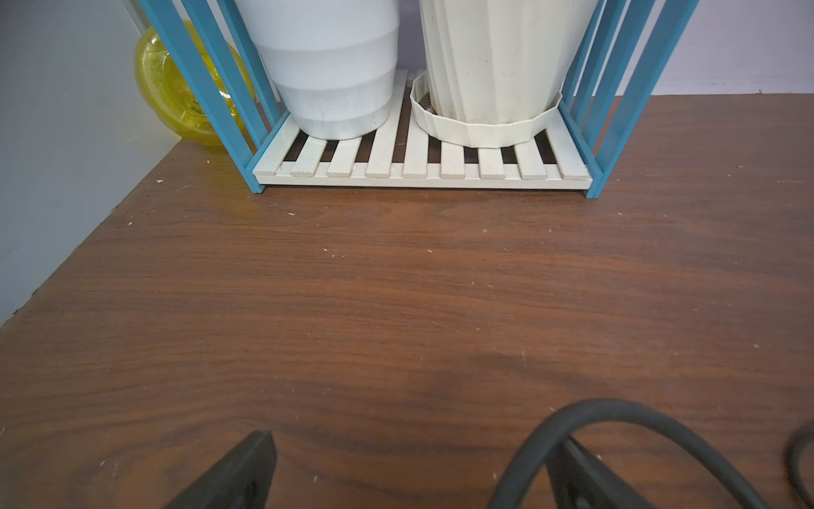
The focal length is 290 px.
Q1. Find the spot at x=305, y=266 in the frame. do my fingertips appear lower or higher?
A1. lower

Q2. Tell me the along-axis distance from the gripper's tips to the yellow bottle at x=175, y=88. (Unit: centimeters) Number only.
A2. 25.4

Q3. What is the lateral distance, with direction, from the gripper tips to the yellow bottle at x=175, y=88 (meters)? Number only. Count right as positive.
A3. -0.219

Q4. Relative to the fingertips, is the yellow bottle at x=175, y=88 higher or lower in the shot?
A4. higher

